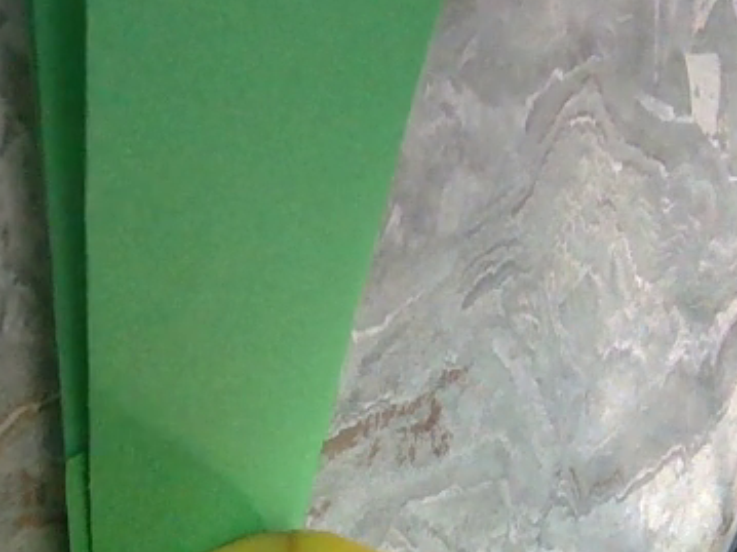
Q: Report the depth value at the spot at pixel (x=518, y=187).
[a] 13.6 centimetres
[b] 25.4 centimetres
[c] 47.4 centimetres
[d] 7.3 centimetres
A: [a] 13.6 centimetres
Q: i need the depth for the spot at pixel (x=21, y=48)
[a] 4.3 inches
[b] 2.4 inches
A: [b] 2.4 inches
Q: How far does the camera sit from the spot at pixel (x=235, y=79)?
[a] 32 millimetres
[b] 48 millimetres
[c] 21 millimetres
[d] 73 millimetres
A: [d] 73 millimetres
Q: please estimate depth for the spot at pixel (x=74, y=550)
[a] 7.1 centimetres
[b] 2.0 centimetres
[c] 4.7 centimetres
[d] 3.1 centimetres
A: [a] 7.1 centimetres
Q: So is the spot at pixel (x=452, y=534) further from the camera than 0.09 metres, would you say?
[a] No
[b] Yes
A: [b] Yes
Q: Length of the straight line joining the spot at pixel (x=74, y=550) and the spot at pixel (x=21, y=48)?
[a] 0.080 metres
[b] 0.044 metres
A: [b] 0.044 metres
